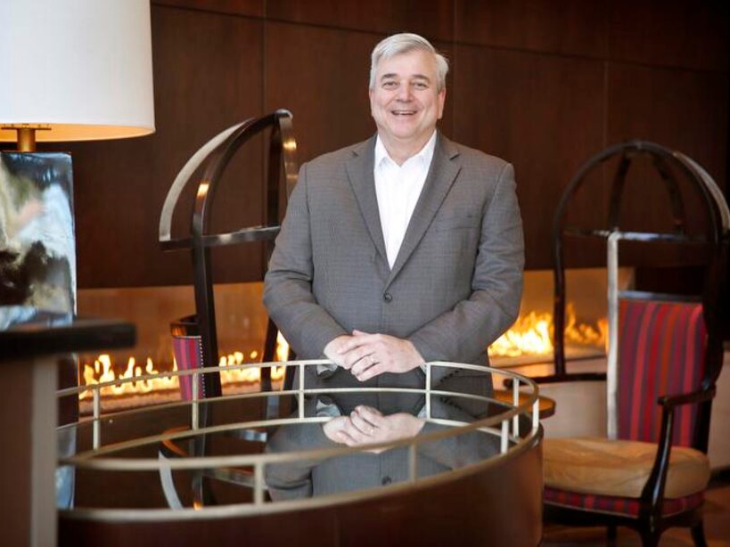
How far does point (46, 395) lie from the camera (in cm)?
109

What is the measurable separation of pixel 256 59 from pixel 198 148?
490 mm

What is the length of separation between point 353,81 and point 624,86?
197 centimetres

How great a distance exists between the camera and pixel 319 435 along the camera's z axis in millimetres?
1517

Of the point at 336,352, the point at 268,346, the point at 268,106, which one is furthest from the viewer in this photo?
the point at 268,106

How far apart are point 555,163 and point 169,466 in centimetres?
507

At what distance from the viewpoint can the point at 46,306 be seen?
9.17ft

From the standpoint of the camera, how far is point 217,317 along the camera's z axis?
5058 millimetres

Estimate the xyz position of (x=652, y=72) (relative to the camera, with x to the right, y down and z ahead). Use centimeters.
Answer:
(166, -116, 646)

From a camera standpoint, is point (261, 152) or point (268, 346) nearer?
point (268, 346)

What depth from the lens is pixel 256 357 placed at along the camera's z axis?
17.1 ft

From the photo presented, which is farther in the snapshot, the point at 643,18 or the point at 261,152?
the point at 643,18

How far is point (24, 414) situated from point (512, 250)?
4.85 feet

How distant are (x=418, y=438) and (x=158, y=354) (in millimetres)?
3726

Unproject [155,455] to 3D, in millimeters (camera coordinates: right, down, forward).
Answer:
(-264, 230, 1412)

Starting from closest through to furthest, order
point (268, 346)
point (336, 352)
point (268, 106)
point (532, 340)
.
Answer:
point (336, 352) → point (268, 346) → point (268, 106) → point (532, 340)

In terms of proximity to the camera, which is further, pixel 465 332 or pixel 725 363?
pixel 725 363

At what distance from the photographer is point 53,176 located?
9.35 feet

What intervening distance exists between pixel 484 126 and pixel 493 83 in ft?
0.75

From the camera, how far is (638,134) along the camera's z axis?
6.42m

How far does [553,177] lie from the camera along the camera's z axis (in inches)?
235

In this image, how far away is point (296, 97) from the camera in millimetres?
4886

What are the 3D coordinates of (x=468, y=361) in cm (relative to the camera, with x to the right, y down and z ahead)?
(21, 18, 230)
